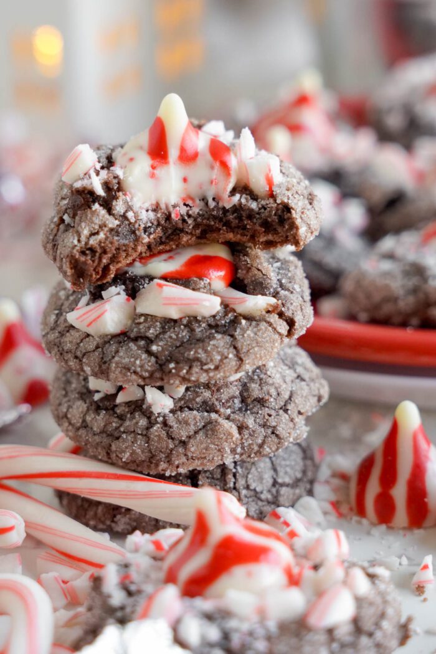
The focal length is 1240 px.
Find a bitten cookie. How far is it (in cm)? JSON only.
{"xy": [172, 197], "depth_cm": 25.5}
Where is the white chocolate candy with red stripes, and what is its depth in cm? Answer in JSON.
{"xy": [175, 161], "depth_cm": 25.5}
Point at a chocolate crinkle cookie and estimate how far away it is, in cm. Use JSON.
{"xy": [156, 228], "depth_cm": 25.6}
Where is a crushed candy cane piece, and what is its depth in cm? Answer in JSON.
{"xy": [174, 301], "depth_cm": 25.6}
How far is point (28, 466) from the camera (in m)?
0.280
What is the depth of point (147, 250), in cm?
26.0
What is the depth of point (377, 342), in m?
0.331
